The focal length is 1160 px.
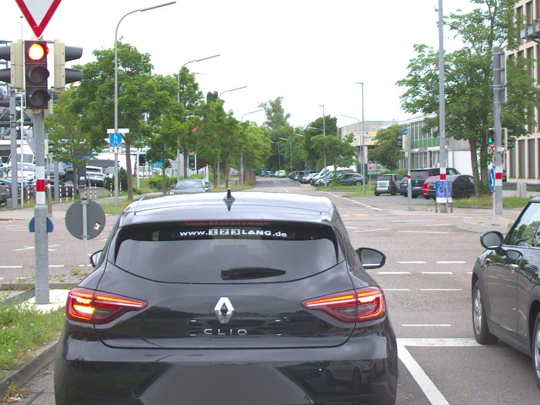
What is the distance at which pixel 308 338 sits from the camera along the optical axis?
5374 millimetres

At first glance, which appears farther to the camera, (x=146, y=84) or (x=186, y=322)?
(x=146, y=84)

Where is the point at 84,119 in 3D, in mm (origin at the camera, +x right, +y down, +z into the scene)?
(-10622, -4703, 66326)

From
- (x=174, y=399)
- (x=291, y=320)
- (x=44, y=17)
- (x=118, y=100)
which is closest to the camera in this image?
(x=174, y=399)

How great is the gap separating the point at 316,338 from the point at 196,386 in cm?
60

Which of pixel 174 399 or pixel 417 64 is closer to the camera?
pixel 174 399

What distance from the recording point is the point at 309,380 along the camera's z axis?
5.31 m

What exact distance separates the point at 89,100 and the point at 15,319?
1807 inches

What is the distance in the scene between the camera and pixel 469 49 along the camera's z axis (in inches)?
2338

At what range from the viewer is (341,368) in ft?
17.6

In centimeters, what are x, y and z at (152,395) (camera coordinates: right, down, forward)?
(-54, 88, 536)

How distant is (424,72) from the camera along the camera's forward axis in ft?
188

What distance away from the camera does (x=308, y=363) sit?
17.7ft

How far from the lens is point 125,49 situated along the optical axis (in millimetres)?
57044

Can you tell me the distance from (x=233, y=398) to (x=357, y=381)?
22.8 inches

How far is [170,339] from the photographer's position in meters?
5.41

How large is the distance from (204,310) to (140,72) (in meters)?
52.3

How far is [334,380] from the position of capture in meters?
5.39

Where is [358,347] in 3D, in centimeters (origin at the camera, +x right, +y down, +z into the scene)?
(41, 67, 537)

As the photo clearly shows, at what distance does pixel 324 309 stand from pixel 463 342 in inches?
222

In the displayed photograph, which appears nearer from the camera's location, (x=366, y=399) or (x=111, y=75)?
(x=366, y=399)

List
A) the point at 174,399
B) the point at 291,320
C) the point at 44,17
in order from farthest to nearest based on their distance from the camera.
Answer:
the point at 44,17 > the point at 291,320 > the point at 174,399

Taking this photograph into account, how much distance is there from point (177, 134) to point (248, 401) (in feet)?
206
